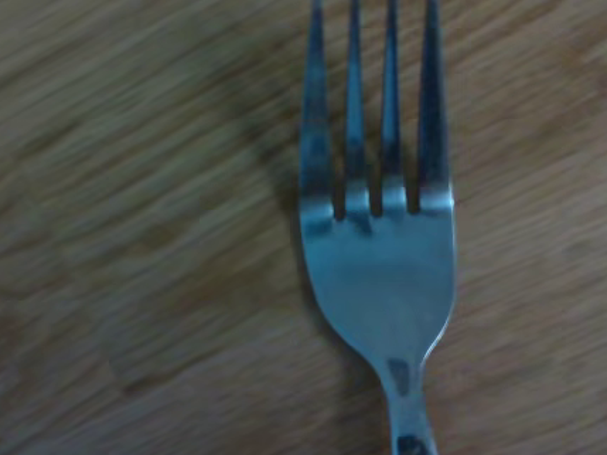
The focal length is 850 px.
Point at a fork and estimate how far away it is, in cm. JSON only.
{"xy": [379, 258], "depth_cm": 14.2}
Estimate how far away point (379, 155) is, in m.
0.15
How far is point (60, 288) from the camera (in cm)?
14.7
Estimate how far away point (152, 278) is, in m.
0.15
